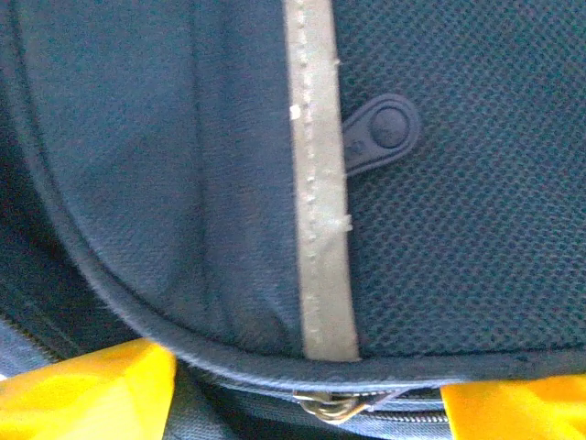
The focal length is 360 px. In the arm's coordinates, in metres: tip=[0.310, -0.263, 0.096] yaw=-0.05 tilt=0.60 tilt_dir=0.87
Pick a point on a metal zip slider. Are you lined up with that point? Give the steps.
Metal zip slider: pixel (330, 405)
Going straight down, the gripper lands at: (302, 355)
Error right in the image ≈ 0.002 m
Error up in the image ≈ -0.009 m
Image right, in the arm's axes = (cos(yaw), sin(yaw)) = (cos(-0.05), sin(-0.05)) = (0.999, -0.050)
Image up, in the arm's axes = (-sin(yaw), cos(yaw)) = (0.050, 0.999)
Move = error right · image right + error up · image up = 0.002 · (0.999, -0.050) + (-0.009) · (0.050, 0.999) = (0.002, -0.009) m
Goal = tip + move = (0.310, -0.263) + (0.002, -0.009) = (0.312, -0.272) m
Distance to move = √(0.002² + (-0.009)²) = 0.009 m
Lined up (within 0.02 m)? 0.009 < 0.02, so yes
